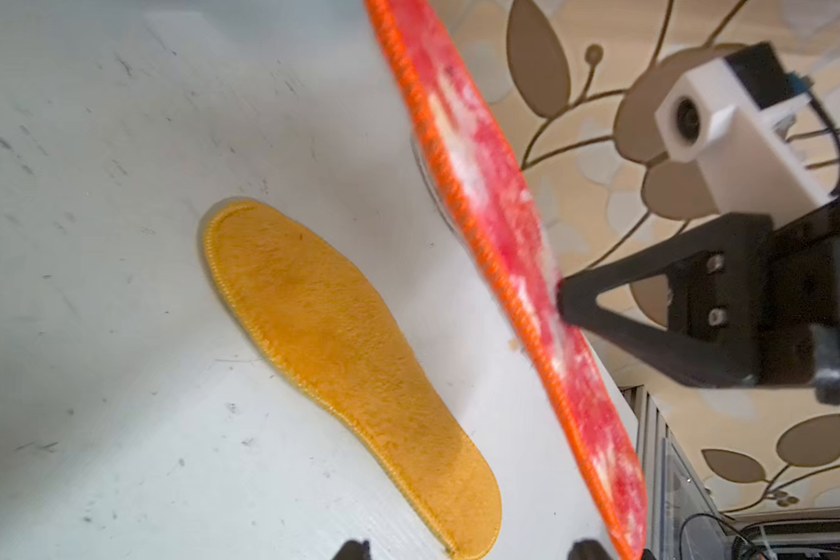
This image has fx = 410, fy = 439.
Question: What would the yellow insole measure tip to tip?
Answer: roughly 23.9 cm

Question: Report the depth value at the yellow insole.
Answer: roughly 21.9 cm

